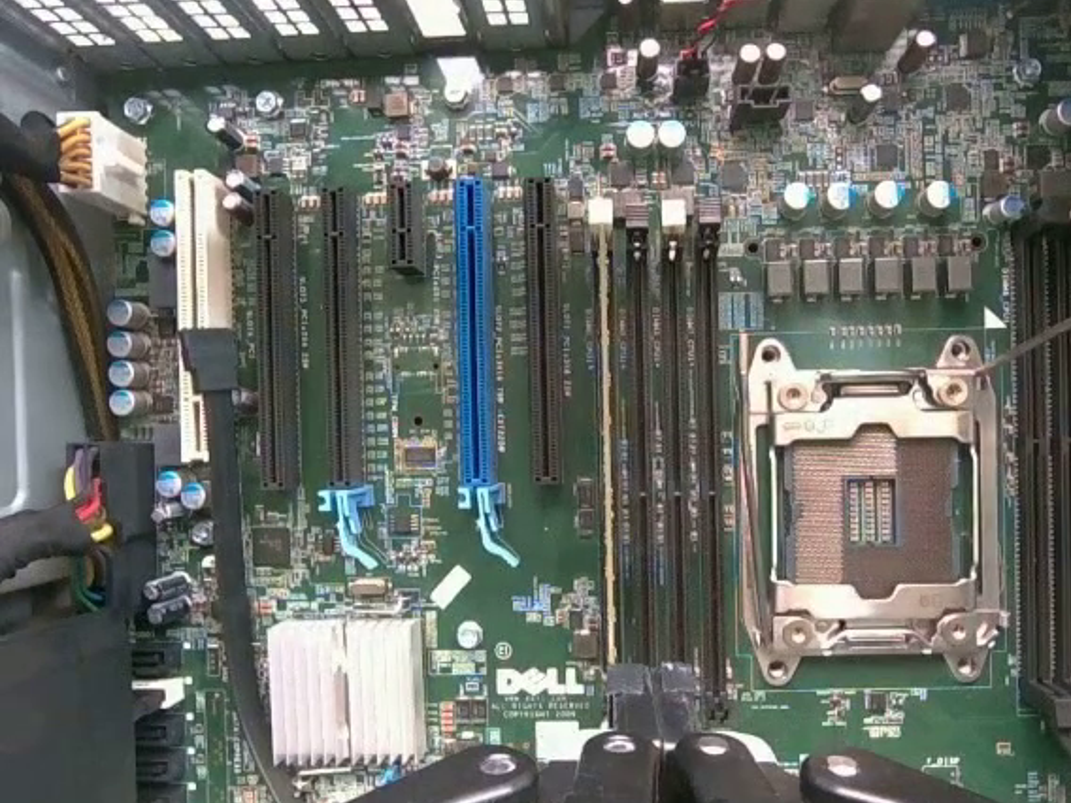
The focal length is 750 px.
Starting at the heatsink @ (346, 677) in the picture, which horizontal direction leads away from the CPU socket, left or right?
left

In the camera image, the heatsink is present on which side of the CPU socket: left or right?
left

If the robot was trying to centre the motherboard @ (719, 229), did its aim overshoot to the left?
yes

